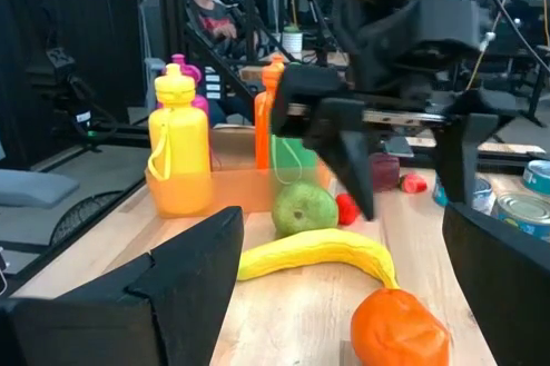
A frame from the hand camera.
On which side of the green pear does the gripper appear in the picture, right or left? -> Right
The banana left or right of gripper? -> Left
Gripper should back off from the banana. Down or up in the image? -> Up
